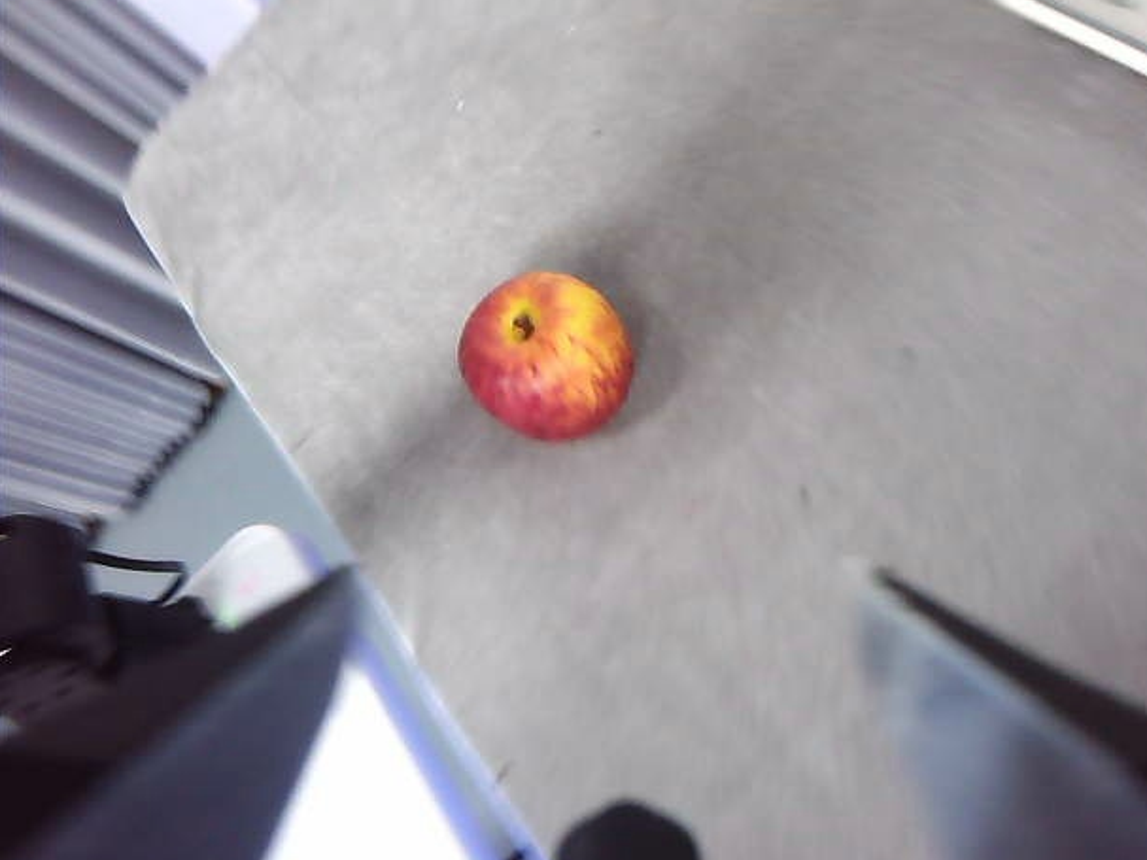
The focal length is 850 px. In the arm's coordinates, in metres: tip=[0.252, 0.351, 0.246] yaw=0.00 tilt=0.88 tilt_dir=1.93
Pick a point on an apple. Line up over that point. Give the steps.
Apple: at (545, 346)
Where the gripper would land: (843, 723)
Gap right in the picture ≈ -0.098 m
Gap up in the picture ≈ 0.149 m
Picture right, in the arm's axes = (cos(yaw), sin(yaw)) = (cos(0.00), sin(0.00)) = (1.000, 0.000)
Picture up, in the arm's axes = (-sin(yaw), cos(yaw)) = (0.000, 1.000)
Move = gap right · picture right + gap up · picture up = -0.098 · (1.000, 0.000) + 0.149 · (0.000, 1.000) = (-0.098, 0.149) m
New position = tip + move = (0.252, 0.351) + (-0.098, 0.149) = (0.154, 0.500) m
Length of the move = √((-0.098)² + 0.149²) = 0.178 m
Already lined up (within 0.02 m)? 0.178 ≥ 0.02, so no
